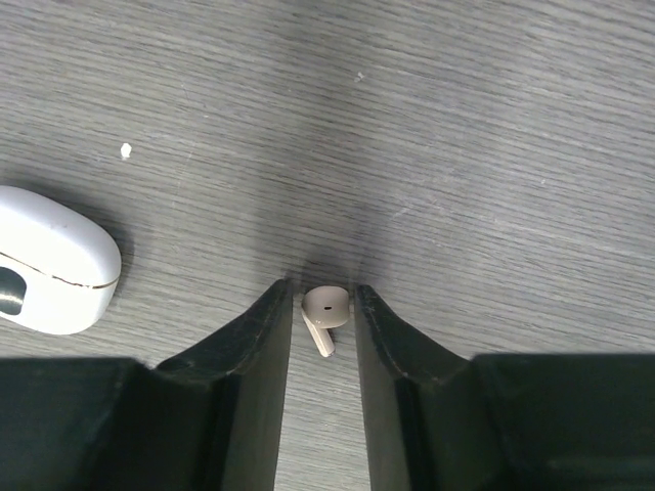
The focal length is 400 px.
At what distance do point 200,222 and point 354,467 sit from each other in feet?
0.436

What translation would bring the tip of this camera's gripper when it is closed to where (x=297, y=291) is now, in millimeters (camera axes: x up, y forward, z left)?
(1, 2, 9)

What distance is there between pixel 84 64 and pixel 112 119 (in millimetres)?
17

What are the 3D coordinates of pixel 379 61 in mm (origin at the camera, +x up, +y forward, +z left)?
(56, 122, -15)

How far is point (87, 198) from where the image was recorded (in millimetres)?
141

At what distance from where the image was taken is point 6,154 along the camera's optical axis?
0.446ft

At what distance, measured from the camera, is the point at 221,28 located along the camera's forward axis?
12.0 cm

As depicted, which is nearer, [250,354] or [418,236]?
[250,354]

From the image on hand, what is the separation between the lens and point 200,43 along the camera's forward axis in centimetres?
12.1

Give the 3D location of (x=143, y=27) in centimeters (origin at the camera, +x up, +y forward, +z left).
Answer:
(6.6, 12.0, 5.6)

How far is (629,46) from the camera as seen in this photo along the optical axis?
118 millimetres

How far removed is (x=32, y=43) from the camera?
123 millimetres

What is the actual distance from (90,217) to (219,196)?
0.160 feet

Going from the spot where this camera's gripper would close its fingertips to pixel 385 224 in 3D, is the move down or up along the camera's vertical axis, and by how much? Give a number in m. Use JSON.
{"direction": "up", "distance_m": 0.025}

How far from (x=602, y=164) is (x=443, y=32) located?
68mm

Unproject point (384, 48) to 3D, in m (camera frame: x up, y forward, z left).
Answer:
(0.059, 0.120, -0.017)

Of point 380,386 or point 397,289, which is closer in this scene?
point 380,386

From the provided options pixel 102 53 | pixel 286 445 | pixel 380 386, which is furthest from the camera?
pixel 286 445

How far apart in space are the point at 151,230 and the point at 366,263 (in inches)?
3.10

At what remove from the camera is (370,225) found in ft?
0.463

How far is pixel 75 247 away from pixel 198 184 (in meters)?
0.043

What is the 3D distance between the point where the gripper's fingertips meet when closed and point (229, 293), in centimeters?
3.5

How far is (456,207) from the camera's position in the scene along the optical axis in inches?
5.42

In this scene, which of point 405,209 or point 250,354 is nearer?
point 250,354

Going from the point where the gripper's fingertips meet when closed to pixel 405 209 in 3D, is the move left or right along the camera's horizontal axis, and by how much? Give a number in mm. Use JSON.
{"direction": "right", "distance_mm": 29}

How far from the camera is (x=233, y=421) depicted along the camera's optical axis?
63 mm

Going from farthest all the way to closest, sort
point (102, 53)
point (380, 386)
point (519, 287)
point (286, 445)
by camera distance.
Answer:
point (286, 445) > point (519, 287) > point (102, 53) > point (380, 386)
